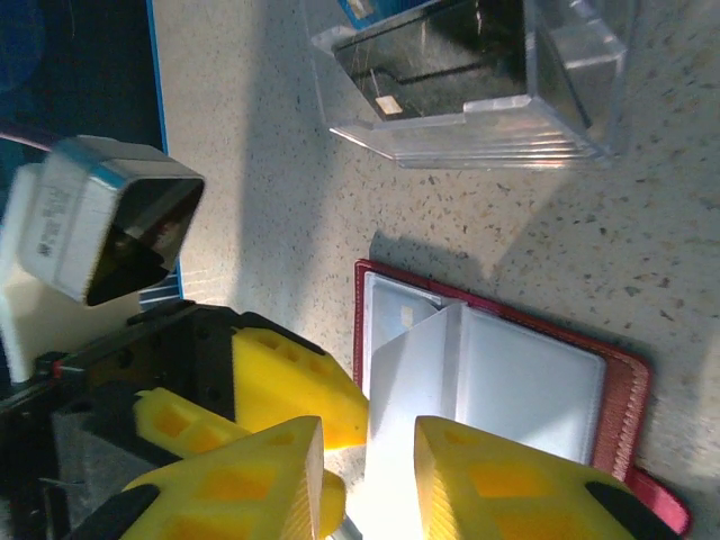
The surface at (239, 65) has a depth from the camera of 14.4 inches.
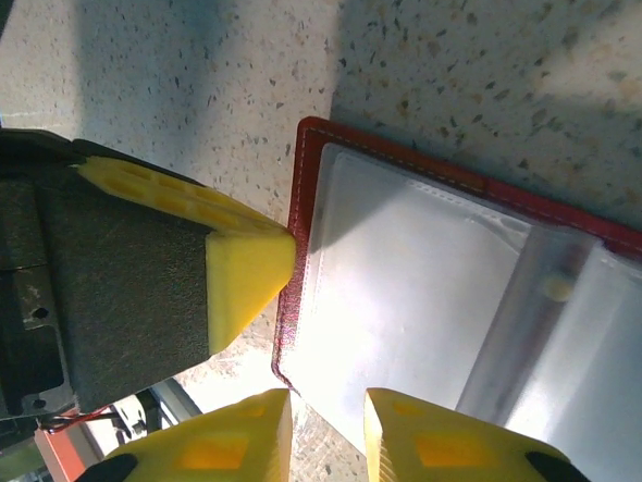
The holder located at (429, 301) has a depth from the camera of 4.4 inches.
